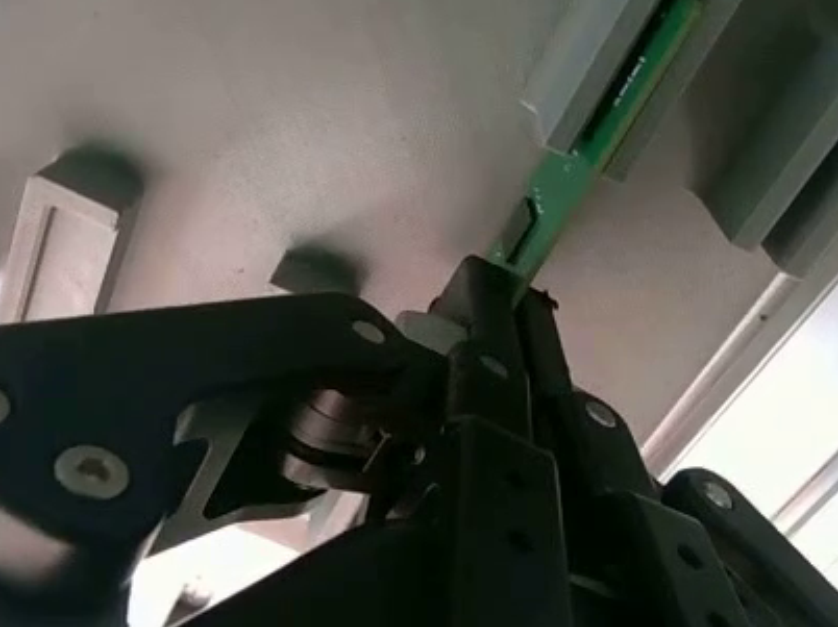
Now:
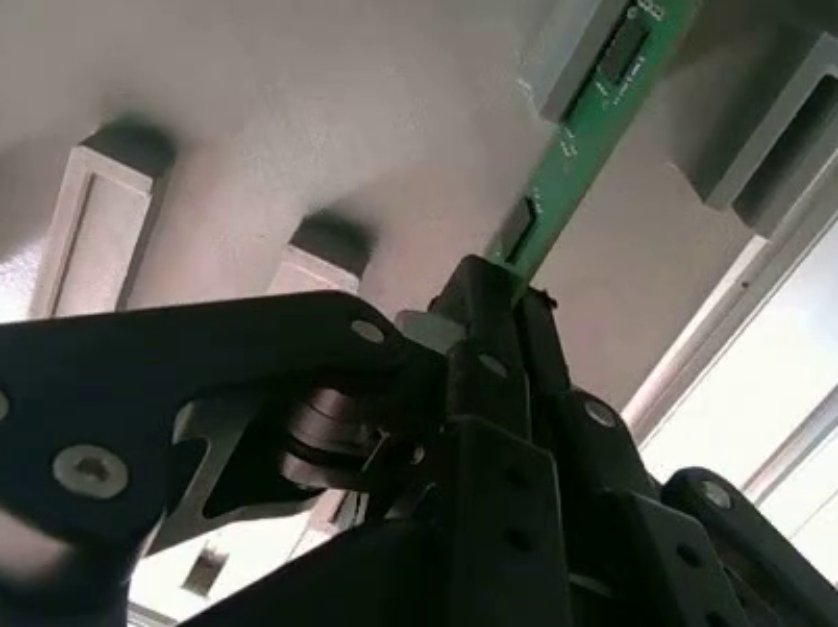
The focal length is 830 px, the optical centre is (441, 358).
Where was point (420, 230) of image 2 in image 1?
[414, 264]
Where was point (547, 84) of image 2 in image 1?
[556, 107]
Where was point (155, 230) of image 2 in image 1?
[123, 266]
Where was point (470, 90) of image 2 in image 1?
[468, 113]
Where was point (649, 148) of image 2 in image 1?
[665, 175]
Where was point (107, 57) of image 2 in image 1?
[67, 77]
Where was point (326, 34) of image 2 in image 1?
[309, 52]
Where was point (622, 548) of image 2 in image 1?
on the gripper
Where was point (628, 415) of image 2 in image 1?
[640, 457]
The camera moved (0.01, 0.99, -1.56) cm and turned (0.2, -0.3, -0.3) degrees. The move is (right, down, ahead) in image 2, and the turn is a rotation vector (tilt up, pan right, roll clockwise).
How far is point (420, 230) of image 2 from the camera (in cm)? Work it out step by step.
Same point in image 1: (414, 264)
Lens distortion: small
Without the rotation = (414, 264) rotated by (-0.2, 0.3, 0.3) degrees = (419, 267)
Parallax in y = 267 - 230 = 37 px
Pixels from centre = 267 - 358 = -91 px
Depth = (focal length * move down - pixels from centre * move ahead) / parallax = (830 * 0.99 - (-91) * (-1.56)) / 37 = (821.7 - 141.96) / 37 = 679.74 / 37 = 18.4 cm
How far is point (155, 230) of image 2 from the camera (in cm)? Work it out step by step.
Same point in image 1: (123, 266)
Lens distortion: small
Without the rotation = (123, 266) rotated by (-0.2, 0.3, 0.3) degrees = (129, 267)
Parallax in y = 267 - 230 = 37 px
Pixels from centre = 267 - 358 = -91 px
Depth = (focal length * move down - pixels from centre * move ahead) / parallax = (830 * 0.99 - (-91) * (-1.56)) / 37 = (821.7 - 141.96) / 37 = 679.74 / 37 = 18.4 cm
